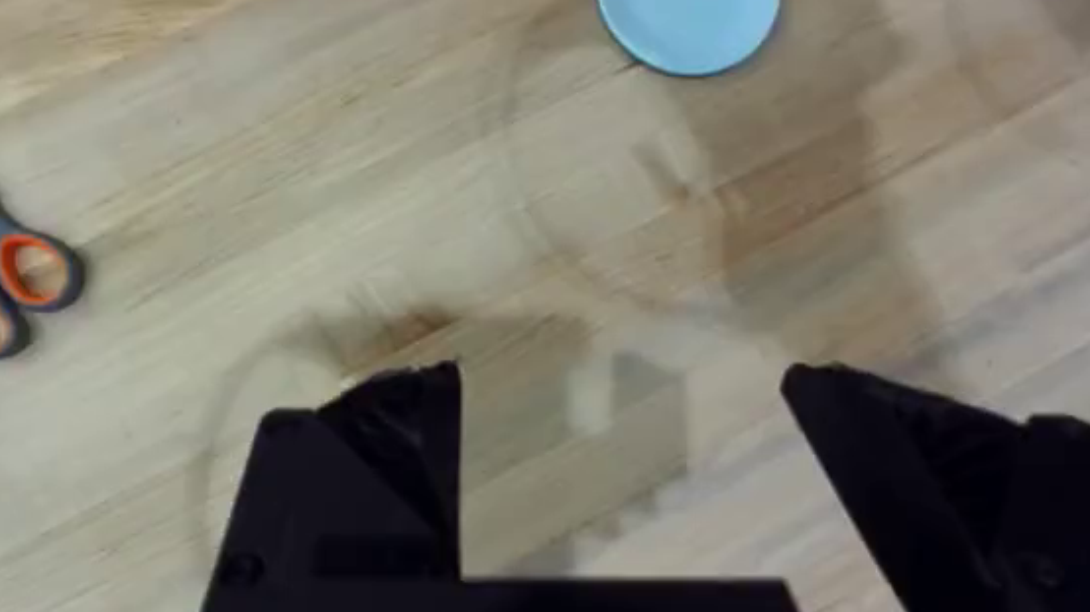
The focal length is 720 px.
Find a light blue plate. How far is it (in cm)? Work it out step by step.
Pixel: (689, 12)
Edge pixels: (603, 21), (774, 21)
Size in the image = 774 − 603 = 171 px
Actual size ≈ 10.7 cm
Distance from the camera = focal length × actual size ÷ size in the image = 720 × 10.7 ÷ 171 = 45.1 cm
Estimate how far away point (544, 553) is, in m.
0.413
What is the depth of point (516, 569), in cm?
41.3
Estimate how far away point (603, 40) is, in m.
0.442
